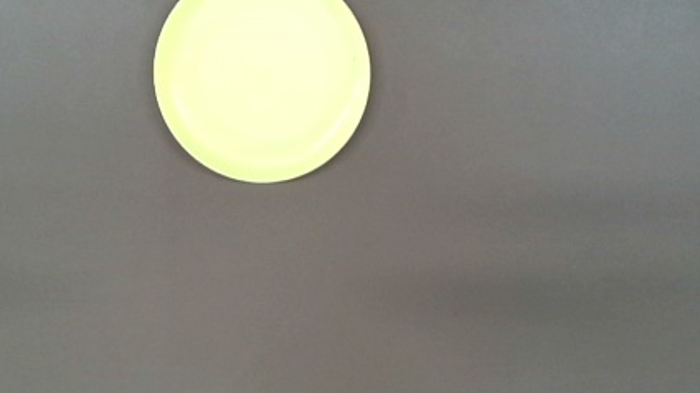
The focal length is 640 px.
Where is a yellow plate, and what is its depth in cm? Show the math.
Position in the image: (263, 68)
Endpoints: (154, 73), (368, 73)
Span in pixels = 368 - 154 = 214 px
Real span ≈ 18.4 cm
Depth = focal length × real span / span in pixels = 640 × 18.4 / 214 = 55.0 cm
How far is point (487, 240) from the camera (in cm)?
59.6
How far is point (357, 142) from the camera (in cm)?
57.7
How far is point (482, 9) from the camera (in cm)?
54.9
